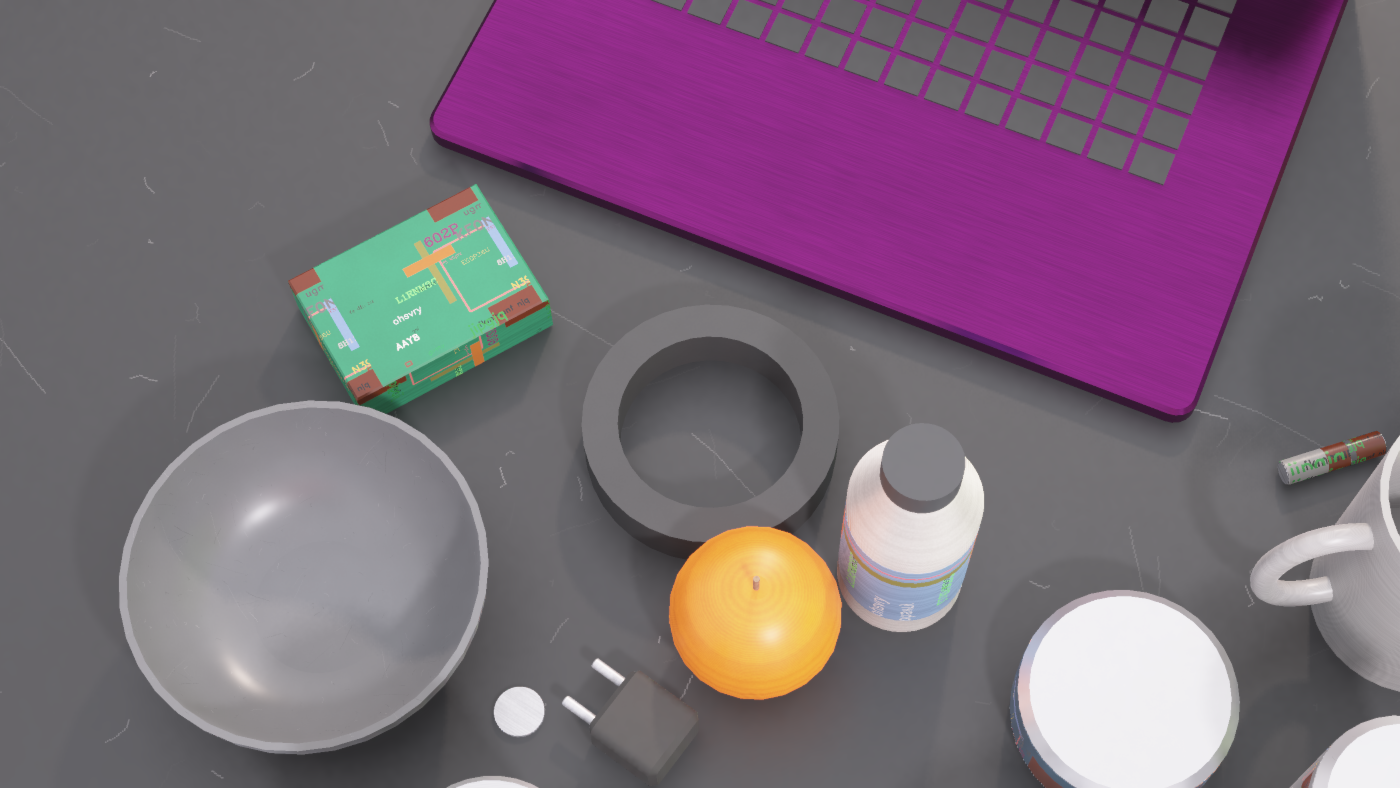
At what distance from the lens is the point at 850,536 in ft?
2.776

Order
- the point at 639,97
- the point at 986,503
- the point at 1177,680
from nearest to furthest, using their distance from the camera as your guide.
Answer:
1. the point at 1177,680
2. the point at 986,503
3. the point at 639,97

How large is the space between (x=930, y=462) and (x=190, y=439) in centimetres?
32.8

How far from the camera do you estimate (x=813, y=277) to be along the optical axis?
37.62 inches

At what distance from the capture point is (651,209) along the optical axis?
96.8 centimetres

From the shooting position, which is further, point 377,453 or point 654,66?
point 654,66

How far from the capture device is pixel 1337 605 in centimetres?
87.4

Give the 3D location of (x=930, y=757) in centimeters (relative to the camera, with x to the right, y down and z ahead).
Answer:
(9.1, 14.3, 88.3)

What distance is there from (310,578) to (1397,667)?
1.420ft

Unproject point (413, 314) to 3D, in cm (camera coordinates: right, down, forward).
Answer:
(-11.9, -3.3, 93.3)

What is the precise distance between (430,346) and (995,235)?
24.6 cm

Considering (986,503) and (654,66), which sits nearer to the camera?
(986,503)

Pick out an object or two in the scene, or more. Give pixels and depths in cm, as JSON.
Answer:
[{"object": "box", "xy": [422, 302], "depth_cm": 93.5}, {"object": "bowl", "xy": [304, 577], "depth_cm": 91.1}]

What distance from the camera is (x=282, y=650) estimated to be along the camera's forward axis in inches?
35.39

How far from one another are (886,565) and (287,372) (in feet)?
0.923

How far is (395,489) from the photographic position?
0.912m

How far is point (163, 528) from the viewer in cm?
89.0

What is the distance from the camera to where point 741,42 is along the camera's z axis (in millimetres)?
1001
